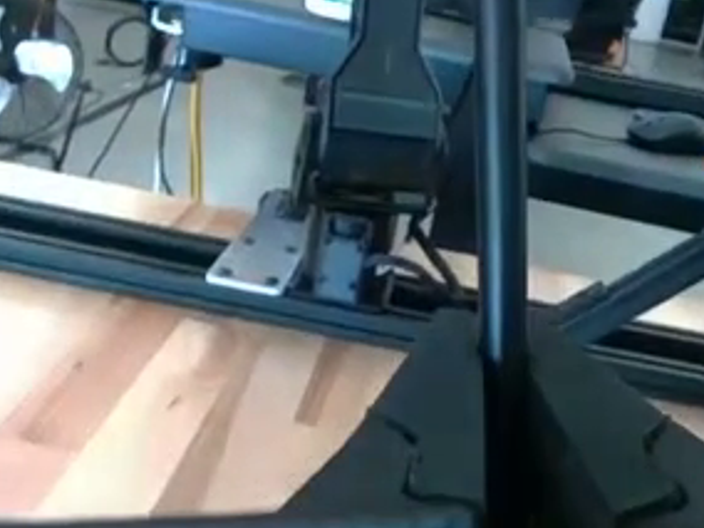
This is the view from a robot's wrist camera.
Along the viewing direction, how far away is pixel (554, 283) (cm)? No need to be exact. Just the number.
61
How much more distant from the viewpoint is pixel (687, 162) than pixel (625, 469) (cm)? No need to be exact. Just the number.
76
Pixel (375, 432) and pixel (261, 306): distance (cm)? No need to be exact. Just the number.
45
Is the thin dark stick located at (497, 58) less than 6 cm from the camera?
No.
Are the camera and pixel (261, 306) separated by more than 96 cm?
No.
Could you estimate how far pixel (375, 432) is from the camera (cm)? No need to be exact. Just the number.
7
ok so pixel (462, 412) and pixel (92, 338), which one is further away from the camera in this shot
pixel (92, 338)
